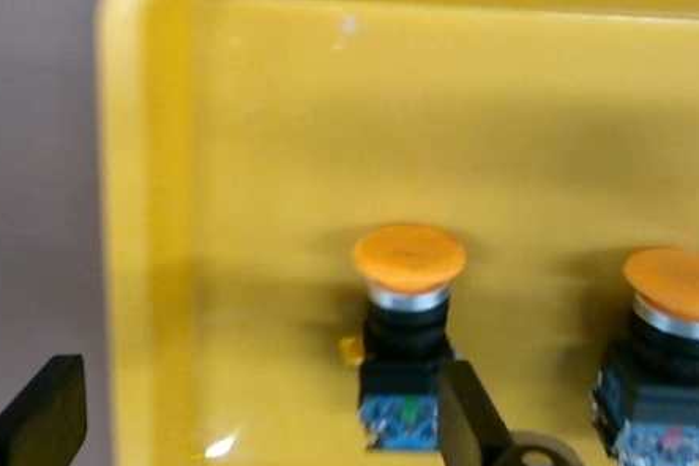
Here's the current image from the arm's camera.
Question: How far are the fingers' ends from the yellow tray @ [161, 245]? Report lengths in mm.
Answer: 77 millimeters

